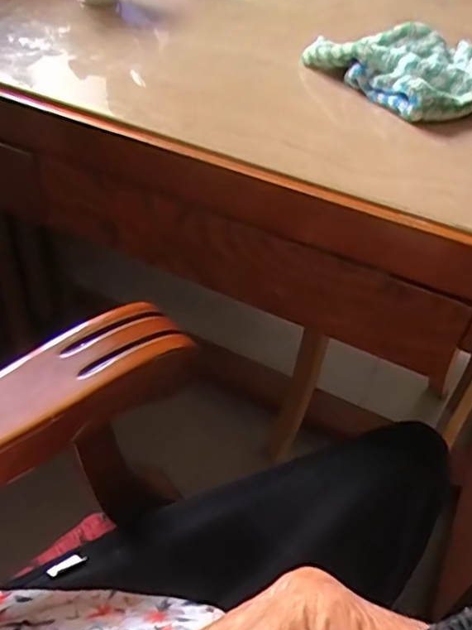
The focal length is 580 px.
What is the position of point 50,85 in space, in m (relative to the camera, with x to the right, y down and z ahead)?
(-0.204, -0.252, 0.626)

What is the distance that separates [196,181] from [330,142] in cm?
12.0

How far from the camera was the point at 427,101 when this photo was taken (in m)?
0.48

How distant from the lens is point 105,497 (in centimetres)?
43.8

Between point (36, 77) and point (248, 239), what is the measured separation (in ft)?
1.03

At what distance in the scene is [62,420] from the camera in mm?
342

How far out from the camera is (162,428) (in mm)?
982

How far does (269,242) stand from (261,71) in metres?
0.20

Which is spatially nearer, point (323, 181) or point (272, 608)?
point (272, 608)

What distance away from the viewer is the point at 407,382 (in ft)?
4.22

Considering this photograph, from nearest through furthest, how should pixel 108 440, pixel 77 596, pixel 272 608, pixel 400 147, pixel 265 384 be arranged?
1. pixel 272 608
2. pixel 77 596
3. pixel 108 440
4. pixel 400 147
5. pixel 265 384

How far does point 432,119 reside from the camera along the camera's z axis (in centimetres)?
49.1

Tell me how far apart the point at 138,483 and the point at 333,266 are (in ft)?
0.75

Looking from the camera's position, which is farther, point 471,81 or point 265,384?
point 265,384

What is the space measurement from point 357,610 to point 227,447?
85.8 cm

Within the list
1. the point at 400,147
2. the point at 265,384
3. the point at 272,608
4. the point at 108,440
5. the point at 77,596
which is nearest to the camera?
the point at 272,608

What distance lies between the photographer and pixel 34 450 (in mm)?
348

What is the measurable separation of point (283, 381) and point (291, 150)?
618 mm

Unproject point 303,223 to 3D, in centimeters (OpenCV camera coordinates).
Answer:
(5.7, -7.7, 48.8)

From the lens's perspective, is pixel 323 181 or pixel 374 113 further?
pixel 374 113

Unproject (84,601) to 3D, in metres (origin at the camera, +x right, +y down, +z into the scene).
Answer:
(-0.094, 0.177, 0.354)

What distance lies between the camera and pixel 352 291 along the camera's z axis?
0.45m

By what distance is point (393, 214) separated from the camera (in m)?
0.40
